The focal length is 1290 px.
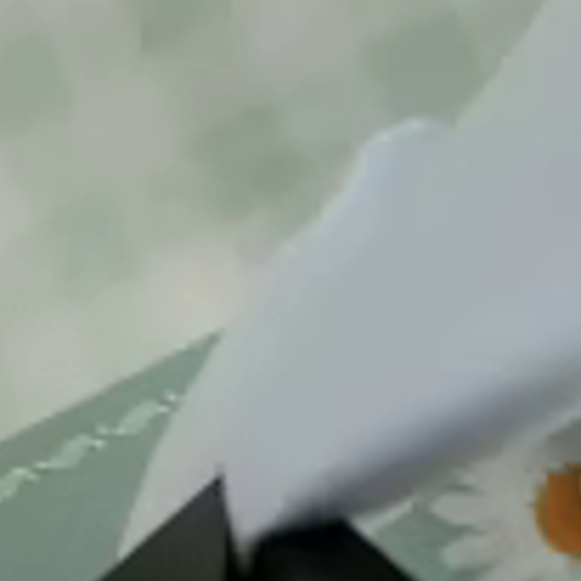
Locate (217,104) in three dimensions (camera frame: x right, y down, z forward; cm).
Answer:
(-3.2, -8.1, 55.6)

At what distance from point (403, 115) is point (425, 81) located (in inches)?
0.65

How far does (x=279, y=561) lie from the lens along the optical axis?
17.0cm

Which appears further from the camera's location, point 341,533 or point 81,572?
point 81,572

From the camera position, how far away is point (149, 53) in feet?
1.843

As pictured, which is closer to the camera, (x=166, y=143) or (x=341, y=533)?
(x=341, y=533)

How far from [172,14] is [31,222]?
11.4cm

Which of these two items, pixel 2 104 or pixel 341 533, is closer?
pixel 341 533

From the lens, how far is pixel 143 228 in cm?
56.8

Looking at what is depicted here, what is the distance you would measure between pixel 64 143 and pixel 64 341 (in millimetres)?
89

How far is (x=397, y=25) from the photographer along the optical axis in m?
0.531

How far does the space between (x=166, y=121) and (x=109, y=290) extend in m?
0.079

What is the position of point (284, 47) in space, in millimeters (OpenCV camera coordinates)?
(-2, -103, 547)

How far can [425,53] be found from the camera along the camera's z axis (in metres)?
0.530

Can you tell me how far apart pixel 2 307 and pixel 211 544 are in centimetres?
43.8

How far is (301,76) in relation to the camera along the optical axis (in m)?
0.546

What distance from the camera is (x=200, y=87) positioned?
557 mm

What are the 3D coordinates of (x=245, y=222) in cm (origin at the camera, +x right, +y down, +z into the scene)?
(-2.0, -2.9, 55.6)

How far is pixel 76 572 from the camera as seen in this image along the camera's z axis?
23.21 inches

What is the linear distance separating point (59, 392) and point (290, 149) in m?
0.153

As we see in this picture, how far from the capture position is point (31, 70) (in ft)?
1.888
